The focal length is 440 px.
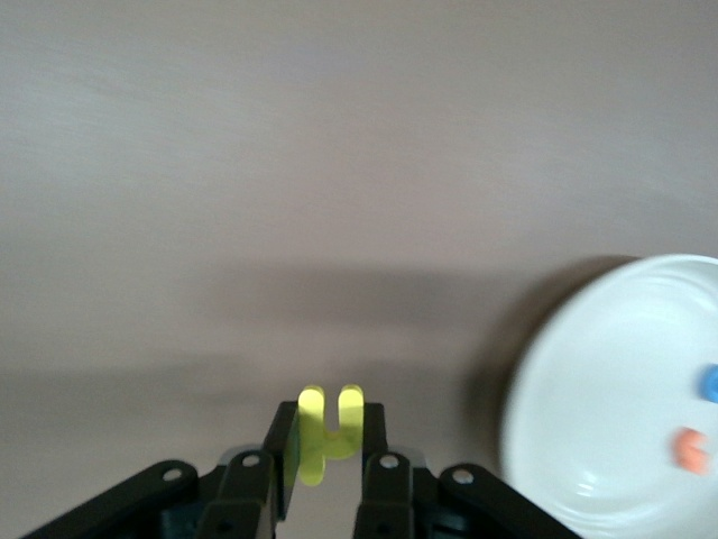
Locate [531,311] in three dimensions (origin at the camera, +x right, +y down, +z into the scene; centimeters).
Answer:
(9.9, 2.4, 25.3)

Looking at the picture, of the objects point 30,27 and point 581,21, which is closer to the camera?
point 30,27

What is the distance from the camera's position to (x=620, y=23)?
237 mm

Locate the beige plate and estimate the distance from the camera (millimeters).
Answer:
[595,393], 266 millimeters

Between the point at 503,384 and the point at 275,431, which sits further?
the point at 503,384

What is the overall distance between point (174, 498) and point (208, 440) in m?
0.14

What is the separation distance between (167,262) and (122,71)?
90mm

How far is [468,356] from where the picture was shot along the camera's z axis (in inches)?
9.82

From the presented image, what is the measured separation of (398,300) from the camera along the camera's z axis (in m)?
0.24

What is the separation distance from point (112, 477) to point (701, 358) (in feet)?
1.17

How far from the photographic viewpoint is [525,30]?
8.98 inches

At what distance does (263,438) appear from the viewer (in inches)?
9.27

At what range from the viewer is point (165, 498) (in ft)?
0.34

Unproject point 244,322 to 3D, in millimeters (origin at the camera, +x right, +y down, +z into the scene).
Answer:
(-61, 27, 225)

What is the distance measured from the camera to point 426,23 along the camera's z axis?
0.22 metres

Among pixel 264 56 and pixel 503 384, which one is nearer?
pixel 264 56

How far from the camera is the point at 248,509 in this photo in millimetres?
93

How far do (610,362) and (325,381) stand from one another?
6.89 inches
